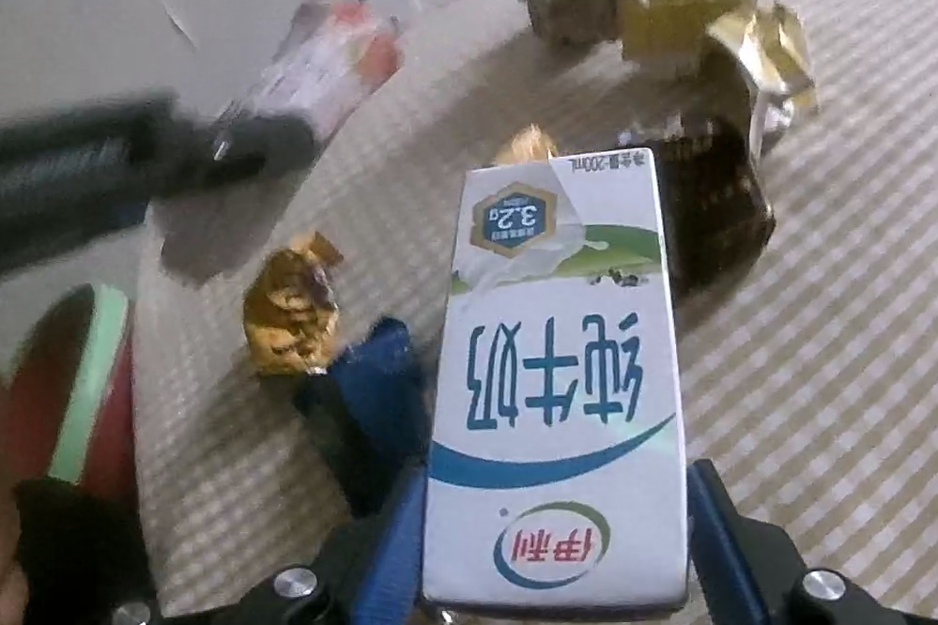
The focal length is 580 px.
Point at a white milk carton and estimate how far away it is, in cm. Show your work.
Position in the image: (556, 393)
Edge pixels: (436, 381), (678, 383)
Apparent span = sqrt((678 - 436)**2 + (383 - 381)**2) = 242 px
True span ~ 5.0 cm
Distance from the camera = focal length * true span / apparent span = 580 * 5.0 / 242 = 12.0 cm
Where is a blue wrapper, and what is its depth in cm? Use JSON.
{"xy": [369, 412], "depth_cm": 18.7}
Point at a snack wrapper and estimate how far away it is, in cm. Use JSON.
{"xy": [330, 64], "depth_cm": 16.1}
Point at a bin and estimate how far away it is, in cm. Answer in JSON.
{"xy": [87, 383], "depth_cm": 25.9}
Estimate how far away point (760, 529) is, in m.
0.09
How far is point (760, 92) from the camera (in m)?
0.18
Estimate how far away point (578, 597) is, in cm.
9.5
